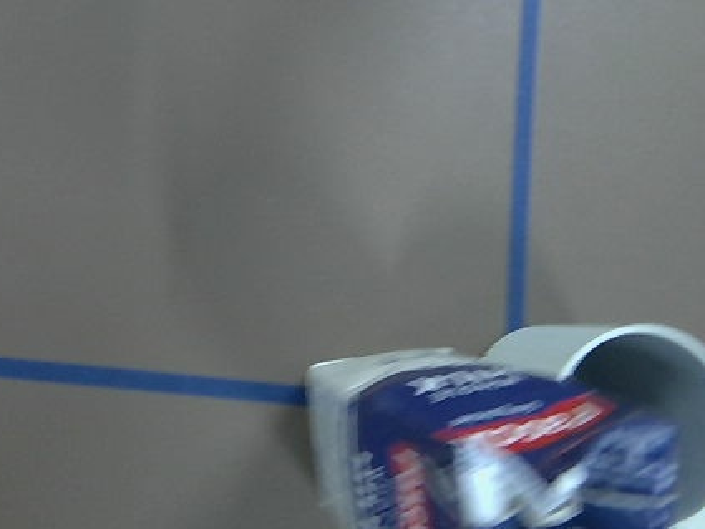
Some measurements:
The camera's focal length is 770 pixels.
* **depth of the spot at pixel (63, 480):** 38 centimetres
* **the spot at pixel (37, 337) depth:** 38 centimetres
* **depth separation the spot at pixel (105, 188) to the spot at pixel (661, 93):** 7 centimetres
* **Distance (the spot at pixel (455, 357), the spot at pixel (105, 188)):** 21 centimetres
* **measured depth of the spot at pixel (236, 291):** 40 centimetres
* **the spot at pixel (25, 471) observed depth:** 37 centimetres
* **the spot at pixel (455, 357) range from camera:** 42 centimetres
